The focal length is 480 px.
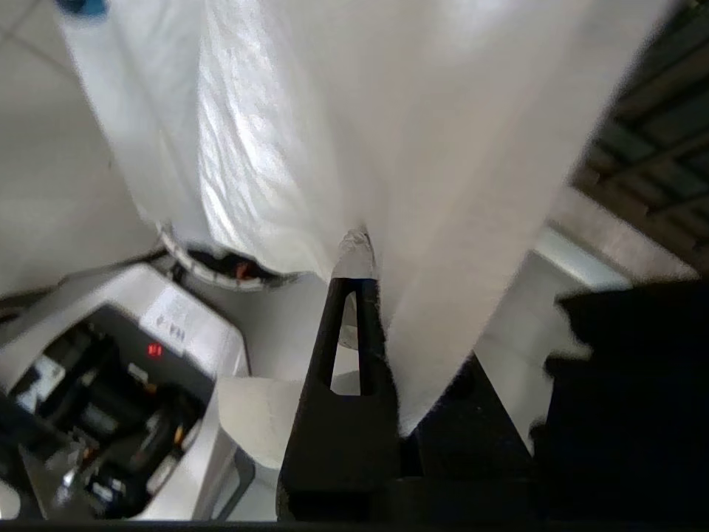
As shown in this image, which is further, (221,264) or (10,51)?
(10,51)

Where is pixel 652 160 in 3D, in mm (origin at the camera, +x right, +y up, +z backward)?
(545, 193, -886)

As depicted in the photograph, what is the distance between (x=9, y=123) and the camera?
3.657 feet

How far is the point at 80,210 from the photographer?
3.668 ft

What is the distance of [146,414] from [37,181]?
65.1 centimetres

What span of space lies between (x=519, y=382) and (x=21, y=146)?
1.318 m

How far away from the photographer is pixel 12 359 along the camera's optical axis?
0.820 meters

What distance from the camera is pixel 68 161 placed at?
3.696ft

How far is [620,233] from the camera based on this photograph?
965 millimetres

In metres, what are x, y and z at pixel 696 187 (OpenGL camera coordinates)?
(0.631, 0.145, -0.894)

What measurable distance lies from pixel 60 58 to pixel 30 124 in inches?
6.94

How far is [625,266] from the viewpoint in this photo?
37.88 inches

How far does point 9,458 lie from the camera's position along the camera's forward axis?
0.302 m

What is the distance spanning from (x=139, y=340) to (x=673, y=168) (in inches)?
40.73

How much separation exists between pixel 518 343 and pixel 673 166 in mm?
493

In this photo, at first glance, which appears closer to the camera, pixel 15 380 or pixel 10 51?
pixel 15 380

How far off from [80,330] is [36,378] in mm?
111

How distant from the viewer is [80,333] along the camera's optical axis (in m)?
0.877

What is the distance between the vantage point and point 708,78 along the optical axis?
0.721 m

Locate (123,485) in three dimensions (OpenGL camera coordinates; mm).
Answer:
(-429, -408, -862)
